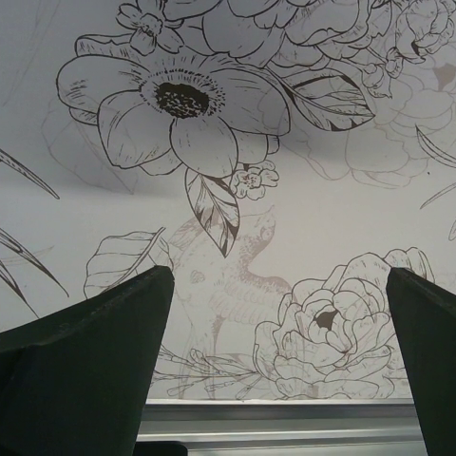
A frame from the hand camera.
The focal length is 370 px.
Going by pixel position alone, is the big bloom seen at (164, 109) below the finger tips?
no

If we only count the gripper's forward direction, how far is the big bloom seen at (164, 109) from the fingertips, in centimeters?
6.6 cm

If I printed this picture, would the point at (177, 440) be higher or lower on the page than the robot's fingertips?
lower

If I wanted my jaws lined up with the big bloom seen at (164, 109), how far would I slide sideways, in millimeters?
left by 47 mm

